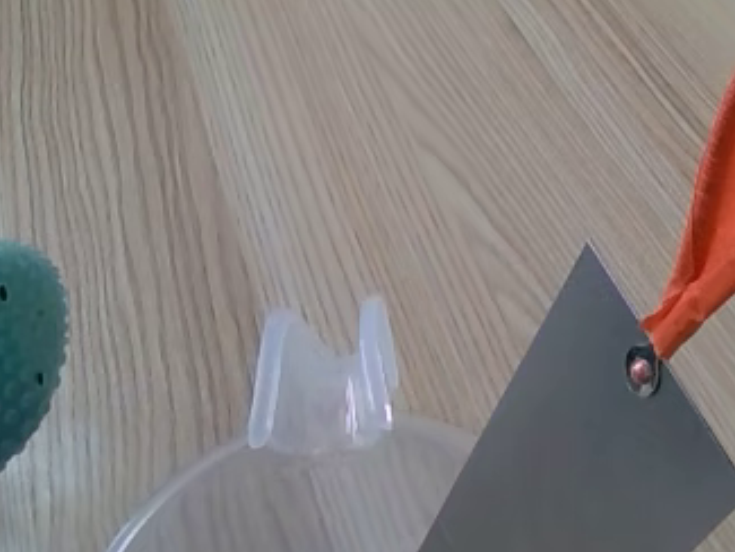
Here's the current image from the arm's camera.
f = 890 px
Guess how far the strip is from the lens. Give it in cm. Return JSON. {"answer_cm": 14.4}
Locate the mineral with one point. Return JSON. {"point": null}
